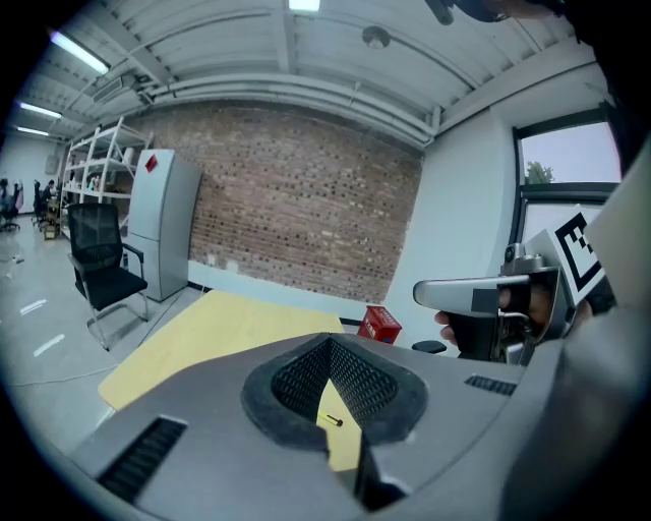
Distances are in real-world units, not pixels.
What is the Euclidean distance between the point at [308, 131] and the point at [442, 186]? Use a full sentence.
From the point at [308, 131] to the point at [442, 186] it is 1.57 m.
i need the depth for the point at [442, 186]
Use a full sentence.
The distance from the camera to the point at [442, 186] is 1.30 m.
If I'm looking through this camera, how far away is the point at [283, 174]? Use a full sentence.
The z-distance from the camera to the point at [283, 174] is 1.49 m.
Looking at this photo, what's the depth of the point at [230, 285]? Use a full sentence.
The point at [230, 285] is at a depth of 1.66 m.
Which is at a greater distance from the camera, the point at [404, 268] or the point at [240, 338]? Use a full sentence.
Of the two, the point at [404, 268] and the point at [240, 338], the farther is the point at [404, 268].
What distance is the point at [380, 189] from the camera at? Use a full sentence.
In this image, the depth of the point at [380, 189] is roughly 1.65 m.
